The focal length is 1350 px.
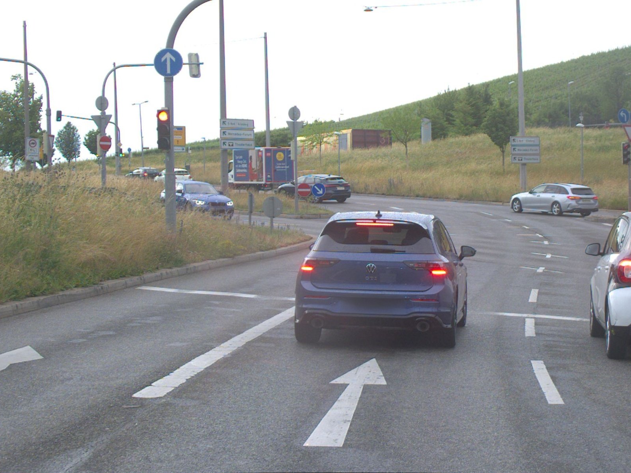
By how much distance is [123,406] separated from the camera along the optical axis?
33.1 ft

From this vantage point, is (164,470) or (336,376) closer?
(164,470)

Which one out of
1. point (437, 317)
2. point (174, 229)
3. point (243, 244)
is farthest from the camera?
point (243, 244)

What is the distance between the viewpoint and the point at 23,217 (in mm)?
19960

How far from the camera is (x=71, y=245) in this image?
22.2m

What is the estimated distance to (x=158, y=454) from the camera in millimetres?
8234

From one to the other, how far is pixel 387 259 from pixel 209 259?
1339 cm

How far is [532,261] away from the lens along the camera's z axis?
1277 inches

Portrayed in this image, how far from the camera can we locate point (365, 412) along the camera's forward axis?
399 inches

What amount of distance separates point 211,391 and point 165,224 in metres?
14.9

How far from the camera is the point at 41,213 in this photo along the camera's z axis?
2017 cm

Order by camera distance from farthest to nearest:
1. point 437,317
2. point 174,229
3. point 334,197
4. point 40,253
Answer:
point 334,197, point 174,229, point 40,253, point 437,317

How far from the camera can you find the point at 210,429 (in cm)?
928

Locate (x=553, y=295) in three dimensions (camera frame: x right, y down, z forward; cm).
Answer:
(414, 101, 2345)

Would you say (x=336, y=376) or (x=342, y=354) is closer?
(x=336, y=376)

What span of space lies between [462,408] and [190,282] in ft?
45.0

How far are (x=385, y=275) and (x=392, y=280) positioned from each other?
0.09 m

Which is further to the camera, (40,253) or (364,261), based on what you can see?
(40,253)

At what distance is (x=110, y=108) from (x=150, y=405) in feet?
145

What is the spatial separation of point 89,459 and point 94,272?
13549 mm

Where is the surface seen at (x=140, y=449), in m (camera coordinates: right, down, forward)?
(-1.09, 1.32, 8.44)

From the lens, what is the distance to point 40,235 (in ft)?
65.2

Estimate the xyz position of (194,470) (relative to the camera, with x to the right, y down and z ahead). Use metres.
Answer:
(-0.71, 1.35, 7.89)
